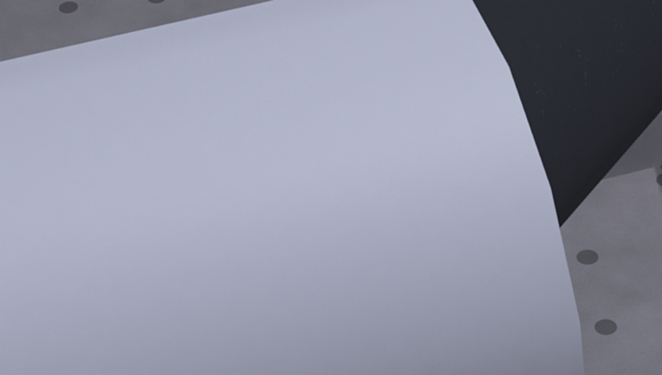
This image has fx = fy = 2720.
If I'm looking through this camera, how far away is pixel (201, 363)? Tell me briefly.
39.7 cm, roughly.
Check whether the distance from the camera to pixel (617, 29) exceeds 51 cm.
Yes
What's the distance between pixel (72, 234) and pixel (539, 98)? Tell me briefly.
Around 17.8 cm.
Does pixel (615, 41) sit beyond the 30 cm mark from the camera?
Yes
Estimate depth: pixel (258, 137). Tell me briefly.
Estimated at 40.6 cm.
